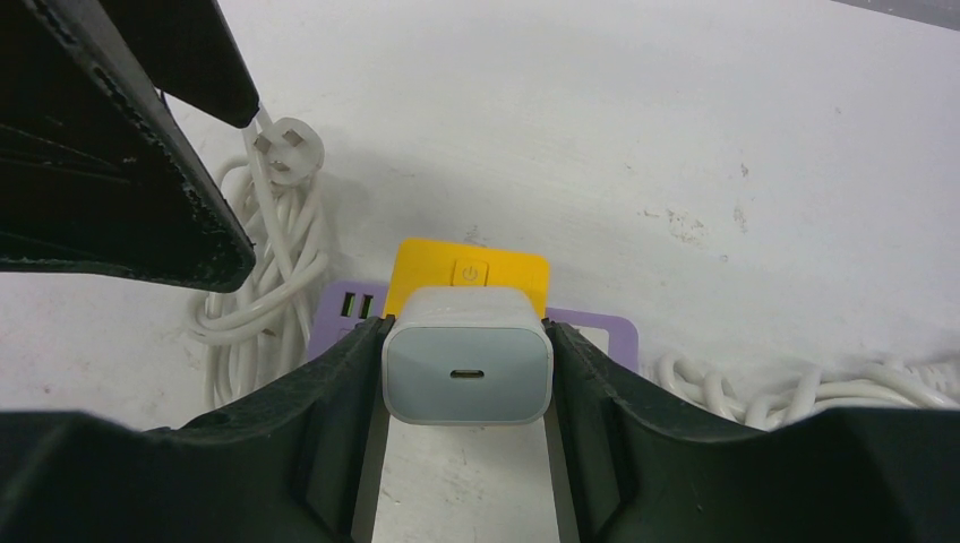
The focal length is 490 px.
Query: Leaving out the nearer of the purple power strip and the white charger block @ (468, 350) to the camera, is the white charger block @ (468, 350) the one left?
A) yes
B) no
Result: B)
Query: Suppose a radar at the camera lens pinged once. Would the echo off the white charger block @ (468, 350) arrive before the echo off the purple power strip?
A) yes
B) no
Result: A)
